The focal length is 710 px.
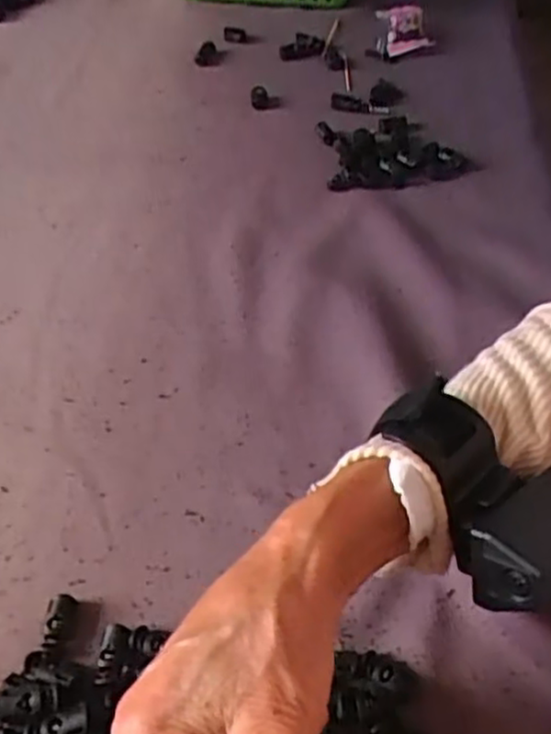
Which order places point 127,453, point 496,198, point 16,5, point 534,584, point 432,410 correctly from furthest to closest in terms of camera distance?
point 16,5 → point 496,198 → point 127,453 → point 432,410 → point 534,584

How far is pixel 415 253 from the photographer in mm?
502

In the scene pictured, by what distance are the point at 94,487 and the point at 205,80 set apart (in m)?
0.407

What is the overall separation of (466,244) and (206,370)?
8.41 inches

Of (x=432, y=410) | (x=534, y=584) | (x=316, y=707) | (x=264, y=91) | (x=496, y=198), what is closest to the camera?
(x=316, y=707)

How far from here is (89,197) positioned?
21.66 inches

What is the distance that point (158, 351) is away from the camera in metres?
0.453

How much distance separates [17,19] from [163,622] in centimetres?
59.8

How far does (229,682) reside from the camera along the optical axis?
0.696ft

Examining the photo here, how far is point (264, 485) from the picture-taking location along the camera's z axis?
39.2 cm

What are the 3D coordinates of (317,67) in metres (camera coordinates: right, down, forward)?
(0.040, -0.276, 0.668)

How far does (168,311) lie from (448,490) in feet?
0.851

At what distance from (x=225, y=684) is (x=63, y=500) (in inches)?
8.12

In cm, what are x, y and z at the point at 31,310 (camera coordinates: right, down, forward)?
(-15.8, -3.7, 47.6)

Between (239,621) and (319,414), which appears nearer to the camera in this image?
(239,621)

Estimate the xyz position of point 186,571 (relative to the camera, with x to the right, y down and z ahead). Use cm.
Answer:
(-4.5, 10.5, 36.4)

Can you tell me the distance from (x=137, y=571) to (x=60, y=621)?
4.2cm

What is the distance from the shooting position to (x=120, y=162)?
56.7 cm

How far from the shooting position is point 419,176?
1.815 ft

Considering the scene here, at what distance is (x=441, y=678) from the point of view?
0.325 metres

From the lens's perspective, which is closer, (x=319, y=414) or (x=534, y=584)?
(x=534, y=584)

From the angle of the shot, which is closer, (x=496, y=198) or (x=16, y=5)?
(x=496, y=198)

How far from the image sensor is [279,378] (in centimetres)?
43.8
